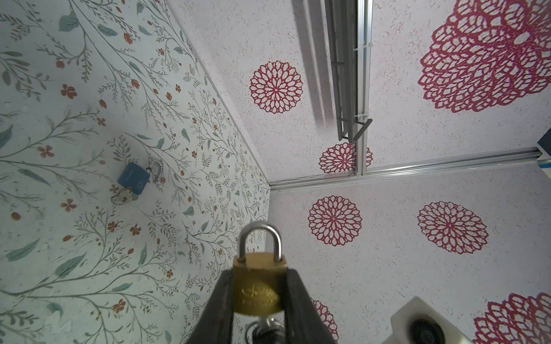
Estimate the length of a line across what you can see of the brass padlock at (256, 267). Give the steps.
Real span ≈ 2.3 cm
Edges: (233, 265), (286, 271)
Span in pixels = √((286 - 233)² + (271 - 265)²) = 53 px
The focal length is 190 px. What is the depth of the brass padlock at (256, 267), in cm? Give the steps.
Distance = focal length × real span / span in pixels = 190 × 2.3 / 53 = 8.2 cm
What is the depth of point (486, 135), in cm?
61.2
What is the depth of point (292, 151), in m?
0.818
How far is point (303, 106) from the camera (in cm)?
65.3
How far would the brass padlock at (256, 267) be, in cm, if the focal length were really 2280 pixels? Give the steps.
Distance = focal length × real span / span in pixels = 2280 × 2.3 / 53 = 98.9 cm
